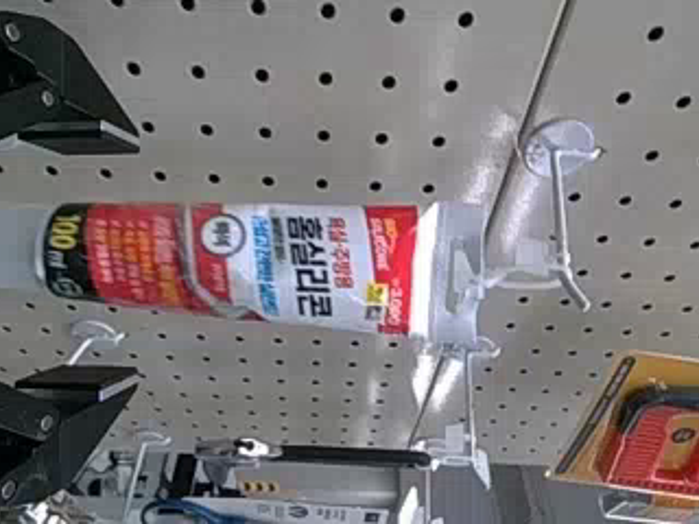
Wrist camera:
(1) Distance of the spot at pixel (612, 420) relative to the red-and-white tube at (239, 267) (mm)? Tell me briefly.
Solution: It's about 269 mm.
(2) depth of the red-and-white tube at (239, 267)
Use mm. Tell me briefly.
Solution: I'd estimate 165 mm.
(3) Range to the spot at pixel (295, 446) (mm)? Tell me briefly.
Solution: Somewhere near 305 mm.
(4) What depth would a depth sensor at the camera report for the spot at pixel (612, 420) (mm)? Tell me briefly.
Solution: 304 mm, roughly.
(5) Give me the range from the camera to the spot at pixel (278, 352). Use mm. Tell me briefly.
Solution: Maybe 371 mm.
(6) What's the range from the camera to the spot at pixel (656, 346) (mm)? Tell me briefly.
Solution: Looks like 362 mm.
